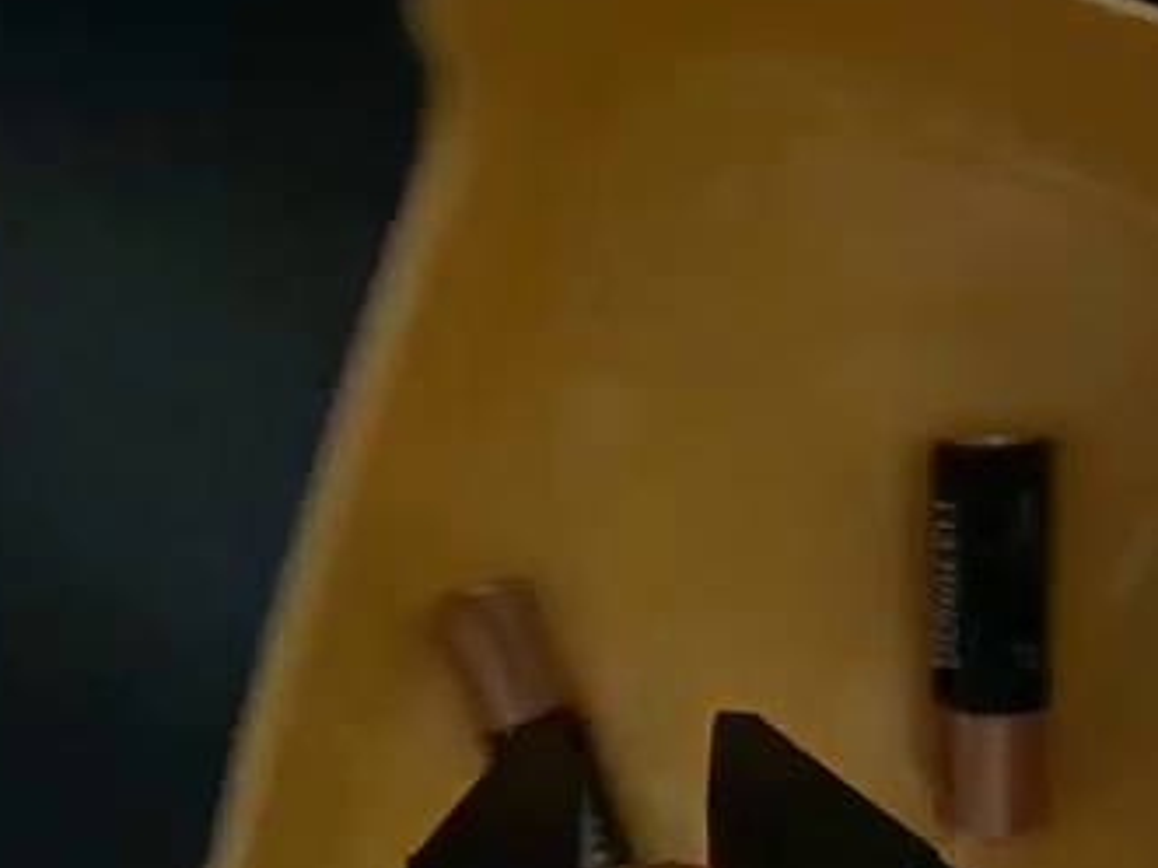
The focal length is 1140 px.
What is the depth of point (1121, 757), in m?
0.14
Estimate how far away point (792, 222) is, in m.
0.14
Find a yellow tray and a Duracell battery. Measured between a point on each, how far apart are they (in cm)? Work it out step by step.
Yellow tray: at (851, 201), depth ~ 13.8 cm
Duracell battery: at (984, 470), depth ~ 13.6 cm
Difference in the image plane ~ 3.6 cm
Depth difference = 13.8 - 13.6 = 0.2 cm
Total distance = sqrt(difference in the image plane**2 + depth difference**2) = sqrt(3.6**2 + 0.2**2) = 3.6 cm
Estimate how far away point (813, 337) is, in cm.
14.2
